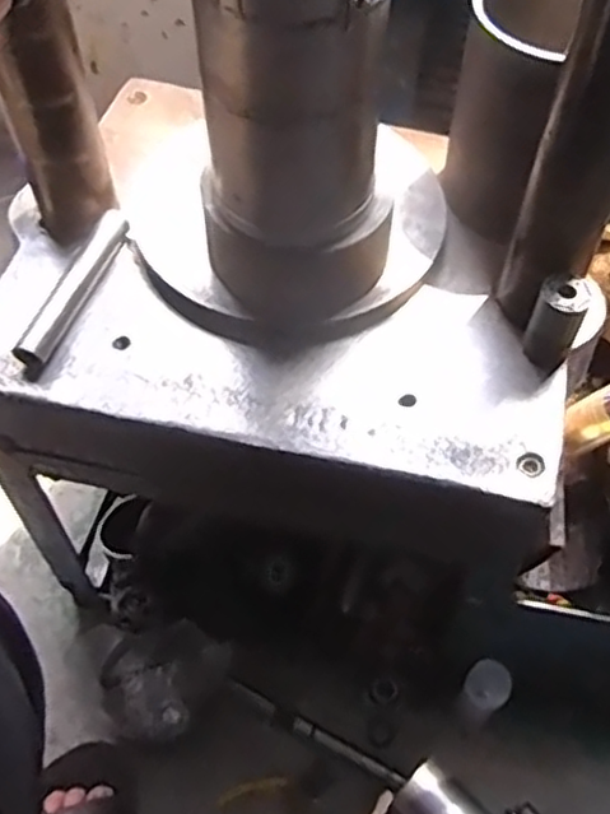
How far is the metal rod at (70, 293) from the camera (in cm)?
64.9
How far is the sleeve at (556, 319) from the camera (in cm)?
64.3
